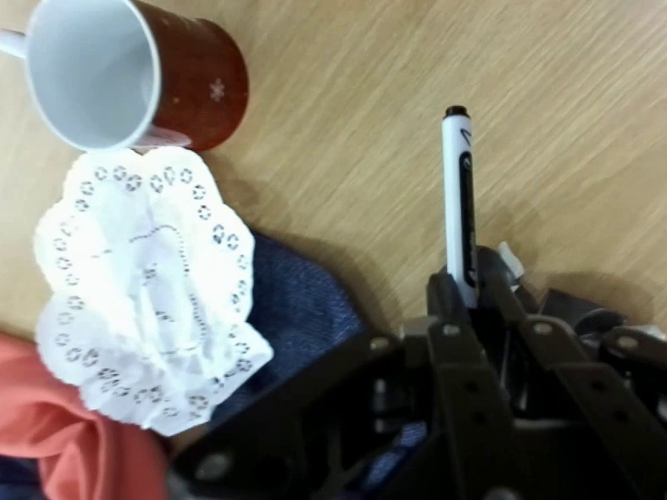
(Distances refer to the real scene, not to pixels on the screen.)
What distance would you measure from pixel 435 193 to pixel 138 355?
0.276 meters

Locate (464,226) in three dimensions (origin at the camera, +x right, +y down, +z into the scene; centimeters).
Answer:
(4.2, -0.8, 16.2)

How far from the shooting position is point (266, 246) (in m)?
0.366

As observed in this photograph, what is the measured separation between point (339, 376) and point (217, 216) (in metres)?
0.281

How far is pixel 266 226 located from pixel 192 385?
130 mm

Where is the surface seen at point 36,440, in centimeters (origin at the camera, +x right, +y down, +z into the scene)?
(-24.9, 16.1, 45.0)

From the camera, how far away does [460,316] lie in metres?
0.135

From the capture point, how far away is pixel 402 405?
0.122 m

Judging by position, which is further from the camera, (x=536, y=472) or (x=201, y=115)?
(x=201, y=115)

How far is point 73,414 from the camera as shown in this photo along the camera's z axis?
1.438 ft

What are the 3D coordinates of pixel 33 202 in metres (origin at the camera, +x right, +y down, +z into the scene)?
(-0.253, -0.040, 0.455)

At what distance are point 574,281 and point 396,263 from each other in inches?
4.45

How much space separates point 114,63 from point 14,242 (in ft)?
0.688

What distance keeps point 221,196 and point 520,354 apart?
299mm

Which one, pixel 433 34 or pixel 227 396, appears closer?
pixel 433 34

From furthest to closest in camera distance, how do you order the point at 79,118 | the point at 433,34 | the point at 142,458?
the point at 142,458, the point at 79,118, the point at 433,34

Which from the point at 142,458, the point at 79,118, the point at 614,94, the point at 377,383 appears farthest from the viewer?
the point at 142,458

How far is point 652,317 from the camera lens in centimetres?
29.0

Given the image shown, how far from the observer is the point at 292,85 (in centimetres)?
34.7

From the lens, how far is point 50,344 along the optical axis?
43.7cm

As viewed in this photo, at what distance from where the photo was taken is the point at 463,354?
4.49 inches

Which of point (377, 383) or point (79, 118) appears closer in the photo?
point (377, 383)

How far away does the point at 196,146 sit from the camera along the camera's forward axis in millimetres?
364
